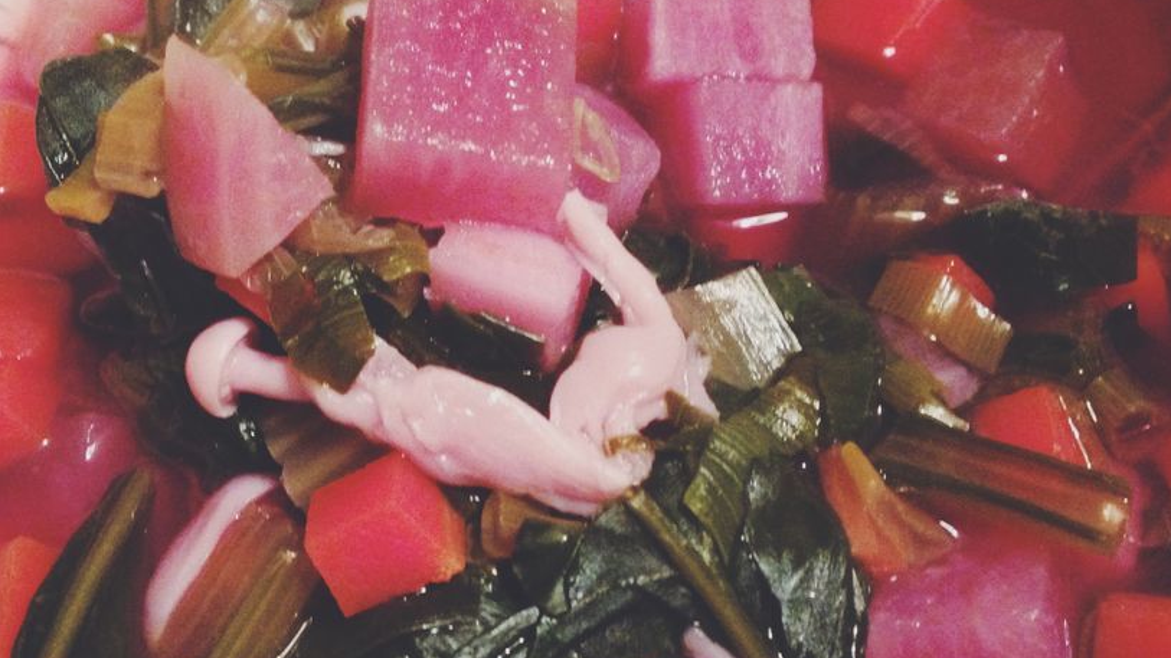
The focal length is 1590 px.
Measured from the camera, the diced purple radish at 464,89 is 13 cm away.
At its longest, the chopped vegetable at 1007,481 measures roughly 2 cm.
